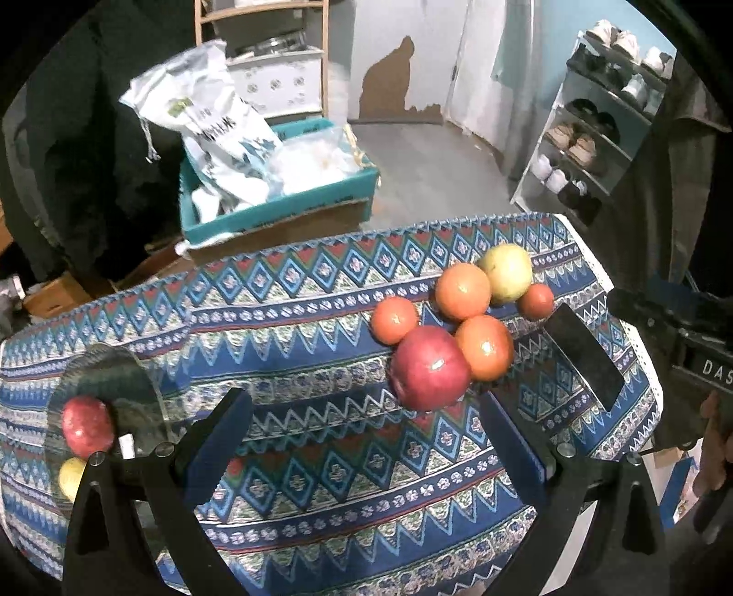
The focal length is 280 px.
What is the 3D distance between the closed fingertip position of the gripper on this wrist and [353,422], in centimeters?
13.1

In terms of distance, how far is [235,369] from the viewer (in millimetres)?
237

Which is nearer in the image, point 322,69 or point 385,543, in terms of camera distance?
point 385,543

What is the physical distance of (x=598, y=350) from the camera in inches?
11.40

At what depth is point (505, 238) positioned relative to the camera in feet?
1.206

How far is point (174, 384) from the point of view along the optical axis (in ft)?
0.771

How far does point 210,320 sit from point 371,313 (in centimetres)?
16.9

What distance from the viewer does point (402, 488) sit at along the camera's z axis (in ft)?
0.695

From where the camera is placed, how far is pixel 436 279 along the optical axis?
33.2 centimetres

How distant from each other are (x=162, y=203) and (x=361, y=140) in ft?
3.592

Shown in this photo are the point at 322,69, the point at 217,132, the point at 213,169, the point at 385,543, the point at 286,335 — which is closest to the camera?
the point at 385,543

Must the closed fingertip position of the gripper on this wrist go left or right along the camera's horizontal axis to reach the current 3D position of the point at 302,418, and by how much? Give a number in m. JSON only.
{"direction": "left", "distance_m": 0.055}

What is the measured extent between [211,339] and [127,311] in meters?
0.152

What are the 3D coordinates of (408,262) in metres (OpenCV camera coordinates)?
(0.053, -0.056, 0.331)

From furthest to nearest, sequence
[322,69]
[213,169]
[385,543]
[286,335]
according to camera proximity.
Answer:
1. [322,69]
2. [213,169]
3. [286,335]
4. [385,543]

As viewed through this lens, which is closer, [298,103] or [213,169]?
[213,169]

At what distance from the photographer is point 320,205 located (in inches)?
18.08

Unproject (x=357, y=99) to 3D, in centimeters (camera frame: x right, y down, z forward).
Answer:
(-3.8, -116.4, 124.8)

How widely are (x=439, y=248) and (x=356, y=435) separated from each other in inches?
9.50

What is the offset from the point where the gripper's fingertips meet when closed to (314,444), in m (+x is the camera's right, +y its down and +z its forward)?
(-0.044, 0.083, 0.092)

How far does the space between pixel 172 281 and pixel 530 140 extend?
150.6 centimetres

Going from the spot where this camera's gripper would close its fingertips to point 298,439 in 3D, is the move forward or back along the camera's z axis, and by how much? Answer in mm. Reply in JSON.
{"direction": "forward", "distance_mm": 90}

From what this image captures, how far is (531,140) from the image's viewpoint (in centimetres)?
101.4

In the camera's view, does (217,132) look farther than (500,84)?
No

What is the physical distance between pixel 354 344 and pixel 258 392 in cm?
10.7

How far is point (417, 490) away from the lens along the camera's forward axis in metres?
0.212

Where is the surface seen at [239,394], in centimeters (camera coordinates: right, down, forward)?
(-4.8, 3.2, 9.7)
